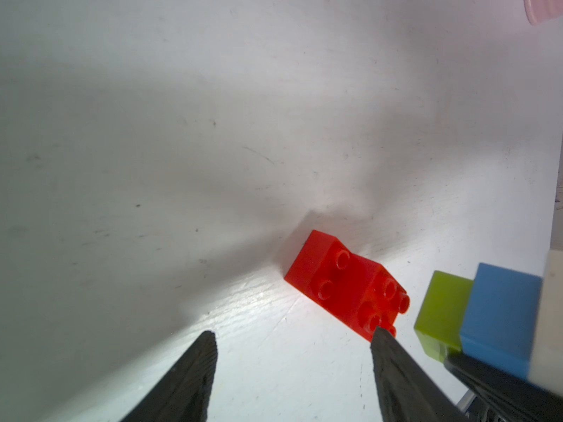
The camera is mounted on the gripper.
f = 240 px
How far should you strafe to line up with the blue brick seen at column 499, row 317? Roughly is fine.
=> Around 0.08 m to the right.
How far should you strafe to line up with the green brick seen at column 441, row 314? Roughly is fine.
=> Around 0.07 m to the right.
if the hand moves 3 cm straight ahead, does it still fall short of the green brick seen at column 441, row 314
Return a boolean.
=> False
